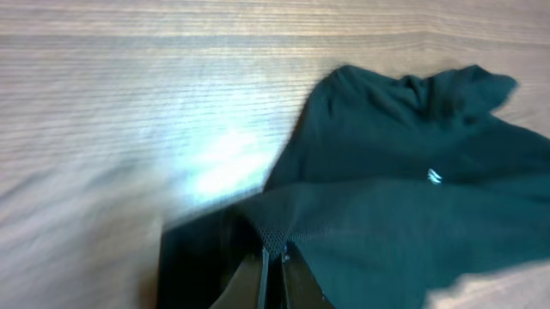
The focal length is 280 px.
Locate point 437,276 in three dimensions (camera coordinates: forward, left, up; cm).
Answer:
(24.3, -14.2, -10.7)

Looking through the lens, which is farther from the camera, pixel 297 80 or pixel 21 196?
pixel 297 80

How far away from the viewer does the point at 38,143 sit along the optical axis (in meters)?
0.168

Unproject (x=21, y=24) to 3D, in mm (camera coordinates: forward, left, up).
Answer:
(177, 163, 84)

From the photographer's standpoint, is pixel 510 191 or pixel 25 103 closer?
pixel 25 103

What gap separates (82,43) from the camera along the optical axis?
18.7 cm

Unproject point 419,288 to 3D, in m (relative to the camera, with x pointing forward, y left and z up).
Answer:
(0.237, -0.123, -0.115)

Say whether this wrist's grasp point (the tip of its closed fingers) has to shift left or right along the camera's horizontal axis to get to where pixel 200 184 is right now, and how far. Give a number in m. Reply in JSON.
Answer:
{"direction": "left", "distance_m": 0.052}

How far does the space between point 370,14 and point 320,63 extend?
9.0 cm

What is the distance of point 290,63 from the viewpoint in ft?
0.784

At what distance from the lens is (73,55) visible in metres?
0.184

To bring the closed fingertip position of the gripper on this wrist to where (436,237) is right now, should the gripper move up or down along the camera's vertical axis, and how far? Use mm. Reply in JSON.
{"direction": "down", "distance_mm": 37}

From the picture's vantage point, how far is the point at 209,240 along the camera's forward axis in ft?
0.620

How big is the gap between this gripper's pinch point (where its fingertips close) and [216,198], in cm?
11.0

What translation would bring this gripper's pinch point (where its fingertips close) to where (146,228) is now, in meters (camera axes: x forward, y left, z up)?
(0.084, 0.083, -0.014)

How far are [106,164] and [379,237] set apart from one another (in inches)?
7.93

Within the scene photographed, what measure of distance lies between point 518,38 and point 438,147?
23.7cm

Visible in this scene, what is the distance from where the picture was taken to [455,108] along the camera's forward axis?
0.264 m

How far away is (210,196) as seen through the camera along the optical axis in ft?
0.643

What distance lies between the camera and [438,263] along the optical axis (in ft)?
0.792

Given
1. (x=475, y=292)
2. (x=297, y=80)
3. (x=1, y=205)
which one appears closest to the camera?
(x=1, y=205)

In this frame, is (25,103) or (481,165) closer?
(25,103)

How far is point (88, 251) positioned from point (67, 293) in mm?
24

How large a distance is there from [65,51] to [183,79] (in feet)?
0.248

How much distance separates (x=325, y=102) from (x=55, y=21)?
0.201 m

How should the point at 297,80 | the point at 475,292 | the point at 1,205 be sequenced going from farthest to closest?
the point at 475,292
the point at 297,80
the point at 1,205

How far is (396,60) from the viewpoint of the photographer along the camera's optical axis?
282mm
